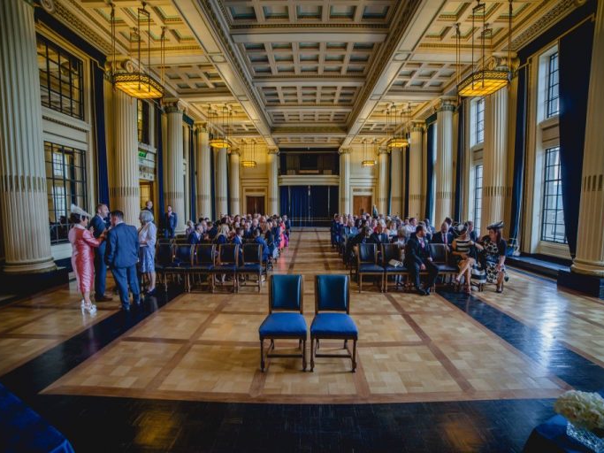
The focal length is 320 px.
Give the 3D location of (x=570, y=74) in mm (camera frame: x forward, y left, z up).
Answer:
(6869, -5813, 3280)

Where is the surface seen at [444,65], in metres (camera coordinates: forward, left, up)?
(10.01, -4.48, 5.05)

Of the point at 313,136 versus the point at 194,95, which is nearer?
the point at 194,95

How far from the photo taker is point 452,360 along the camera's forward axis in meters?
3.65

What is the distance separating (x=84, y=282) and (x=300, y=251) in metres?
7.92

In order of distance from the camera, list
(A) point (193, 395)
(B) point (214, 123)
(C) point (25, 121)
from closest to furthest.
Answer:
1. (A) point (193, 395)
2. (C) point (25, 121)
3. (B) point (214, 123)

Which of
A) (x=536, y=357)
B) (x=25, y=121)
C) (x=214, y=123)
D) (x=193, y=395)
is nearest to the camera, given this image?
(x=193, y=395)

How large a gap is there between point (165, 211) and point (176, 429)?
1137cm

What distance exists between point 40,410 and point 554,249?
33.8 ft

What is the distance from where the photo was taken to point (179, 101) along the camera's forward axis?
12421 mm

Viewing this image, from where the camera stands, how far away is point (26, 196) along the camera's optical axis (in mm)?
6083

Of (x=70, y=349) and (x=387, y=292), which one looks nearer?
(x=70, y=349)

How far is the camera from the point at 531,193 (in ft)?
28.3

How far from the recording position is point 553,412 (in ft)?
9.03

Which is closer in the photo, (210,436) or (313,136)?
(210,436)

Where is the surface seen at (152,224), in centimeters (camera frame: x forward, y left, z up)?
(622, 292, 4)

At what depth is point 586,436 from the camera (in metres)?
1.52

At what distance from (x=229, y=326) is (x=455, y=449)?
3.23 m

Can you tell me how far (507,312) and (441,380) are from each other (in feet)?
9.40

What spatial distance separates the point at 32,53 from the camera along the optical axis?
6.06 metres

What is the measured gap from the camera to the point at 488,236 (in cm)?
664

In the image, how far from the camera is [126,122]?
8.90 meters

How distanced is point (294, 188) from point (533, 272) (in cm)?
1725
